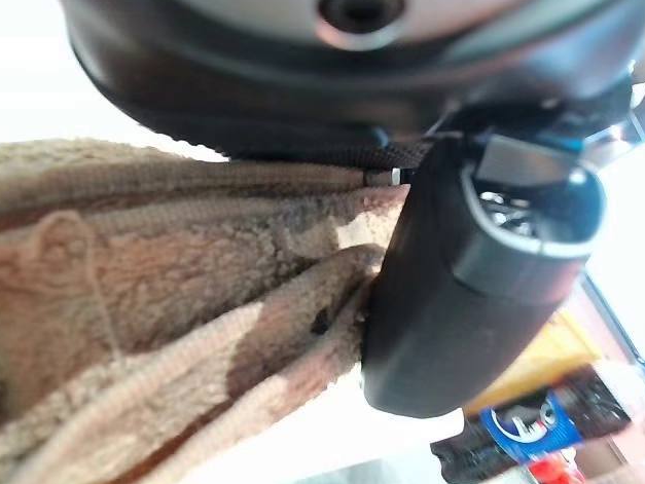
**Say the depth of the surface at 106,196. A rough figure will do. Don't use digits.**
Seventy-seven millimetres

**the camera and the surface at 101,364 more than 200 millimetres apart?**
No

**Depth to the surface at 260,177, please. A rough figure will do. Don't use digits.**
Seventy-two millimetres

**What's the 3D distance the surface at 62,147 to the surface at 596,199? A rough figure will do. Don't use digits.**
One hundred thirteen millimetres

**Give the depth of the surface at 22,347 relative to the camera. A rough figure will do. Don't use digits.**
Seventy millimetres

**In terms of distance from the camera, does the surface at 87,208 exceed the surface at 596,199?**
Yes

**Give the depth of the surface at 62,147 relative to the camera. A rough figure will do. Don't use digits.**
Seventy-five millimetres

